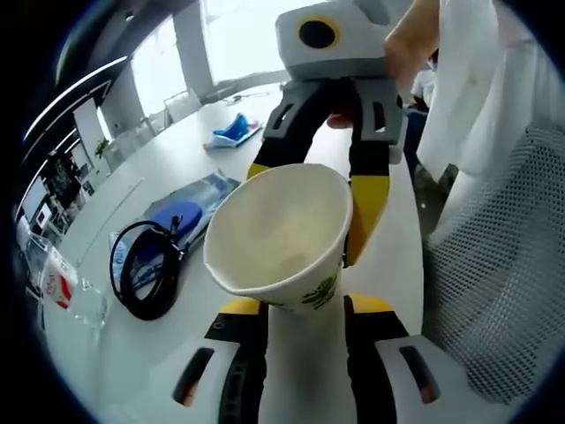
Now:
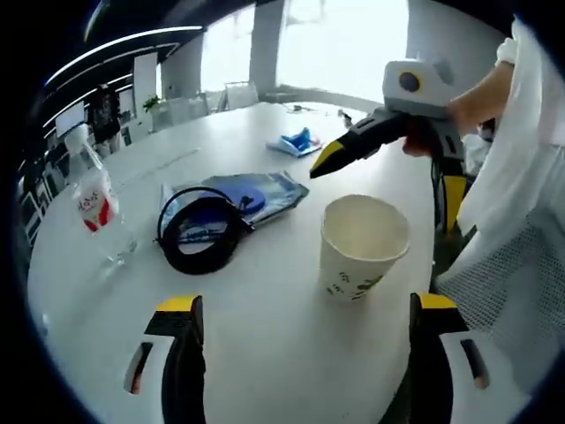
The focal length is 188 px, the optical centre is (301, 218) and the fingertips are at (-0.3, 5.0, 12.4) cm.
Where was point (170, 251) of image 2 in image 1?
[129, 302]
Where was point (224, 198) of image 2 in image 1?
[153, 227]
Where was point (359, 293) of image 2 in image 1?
[319, 302]
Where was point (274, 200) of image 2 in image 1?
[210, 206]
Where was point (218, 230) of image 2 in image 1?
[160, 263]
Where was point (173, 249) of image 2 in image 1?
[131, 298]
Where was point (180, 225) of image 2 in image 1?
[131, 270]
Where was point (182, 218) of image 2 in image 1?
[130, 262]
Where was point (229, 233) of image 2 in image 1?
[167, 265]
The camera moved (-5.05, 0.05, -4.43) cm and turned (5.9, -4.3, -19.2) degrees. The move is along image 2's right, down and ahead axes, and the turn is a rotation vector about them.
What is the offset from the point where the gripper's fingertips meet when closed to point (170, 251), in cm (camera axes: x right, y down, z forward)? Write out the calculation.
Same point in image 1: (129, 302)
Lens distortion: too large to triangulate
Estimated depth ≈ 17.4 cm
Right of the camera ≈ -14.9 cm
Down from the camera ≈ 3.8 cm
Offset = (right, down, depth) - fingertips = (-14.9, 3.8, 17.4) - (-0.3, 5.0, 12.4) = (-14.6, -1.2, 5.0) cm
Would the fingertips close on that exact spot? no
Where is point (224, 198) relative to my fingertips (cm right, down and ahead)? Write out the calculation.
Same point in image 1: (153, 227)
Lens distortion: too large to triangulate
Estimated depth ≈ 20.7 cm
Right of the camera ≈ -9.0 cm
Down from the camera ≈ -2.3 cm
Offset = (right, down, depth) - fingertips = (-9.0, -2.3, 20.7) - (-0.3, 5.0, 12.4) = (-8.7, -7.3, 8.3) cm
Would the fingertips close on that exact spot? no
